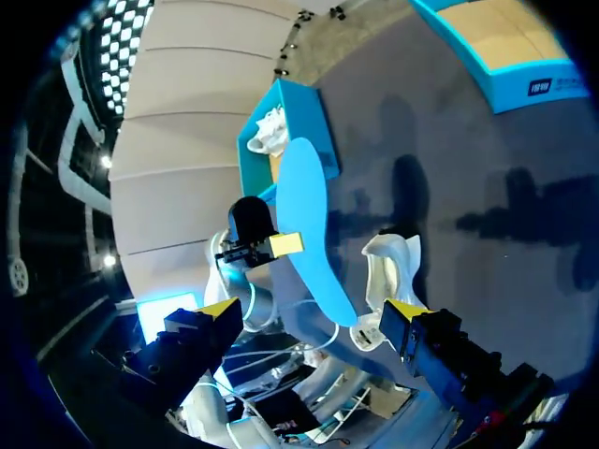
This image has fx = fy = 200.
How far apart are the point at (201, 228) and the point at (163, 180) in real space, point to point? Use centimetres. 59.7 cm
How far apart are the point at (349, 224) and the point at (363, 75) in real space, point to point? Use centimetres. 40.6 cm
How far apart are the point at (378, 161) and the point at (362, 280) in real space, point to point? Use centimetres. 30.6 cm
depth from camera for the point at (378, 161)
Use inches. 16.2 in
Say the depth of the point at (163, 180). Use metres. 1.327 m
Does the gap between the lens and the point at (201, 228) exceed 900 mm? yep
